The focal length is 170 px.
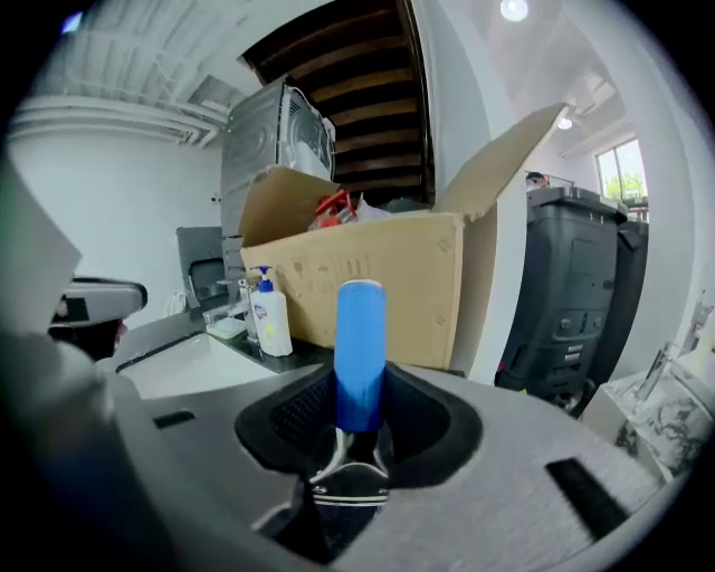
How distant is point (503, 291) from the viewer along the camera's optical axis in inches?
15.33

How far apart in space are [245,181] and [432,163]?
203.2 cm

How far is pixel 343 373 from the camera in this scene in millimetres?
92

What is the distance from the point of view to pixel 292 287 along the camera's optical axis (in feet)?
1.159

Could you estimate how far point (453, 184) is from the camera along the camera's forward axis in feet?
1.646

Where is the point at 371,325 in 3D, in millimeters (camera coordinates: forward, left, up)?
(98, -7, -26)

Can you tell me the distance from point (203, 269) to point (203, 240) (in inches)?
13.99

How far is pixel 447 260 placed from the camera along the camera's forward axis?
22.4 cm

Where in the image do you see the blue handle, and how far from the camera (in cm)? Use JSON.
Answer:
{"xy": [360, 352], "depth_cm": 9.3}

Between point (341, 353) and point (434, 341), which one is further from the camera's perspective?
point (434, 341)

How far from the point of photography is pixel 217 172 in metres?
1.675

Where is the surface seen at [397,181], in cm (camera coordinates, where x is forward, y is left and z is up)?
(182.1, -45.7, 120.7)

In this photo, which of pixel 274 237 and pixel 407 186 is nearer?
pixel 274 237

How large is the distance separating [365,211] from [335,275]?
192 millimetres

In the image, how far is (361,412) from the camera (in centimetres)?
8.7

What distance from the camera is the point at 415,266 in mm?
243

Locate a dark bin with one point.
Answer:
[571,289]

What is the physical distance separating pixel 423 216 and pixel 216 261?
97.00 inches

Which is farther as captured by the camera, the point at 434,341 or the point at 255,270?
the point at 255,270
